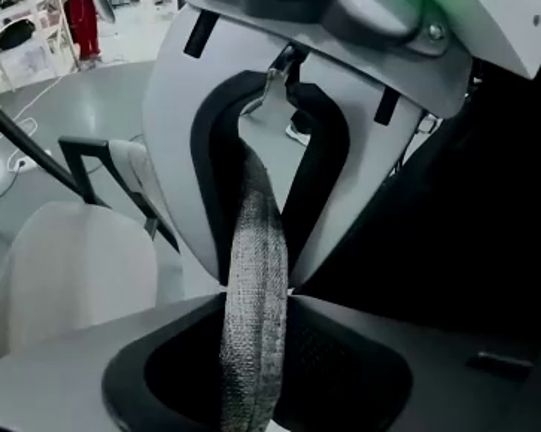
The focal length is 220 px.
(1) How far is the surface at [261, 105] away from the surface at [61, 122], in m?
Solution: Roughly 1.4 m.
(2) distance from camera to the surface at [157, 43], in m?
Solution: Approximately 2.4 m.
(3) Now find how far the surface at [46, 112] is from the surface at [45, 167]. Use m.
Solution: 1.3 m
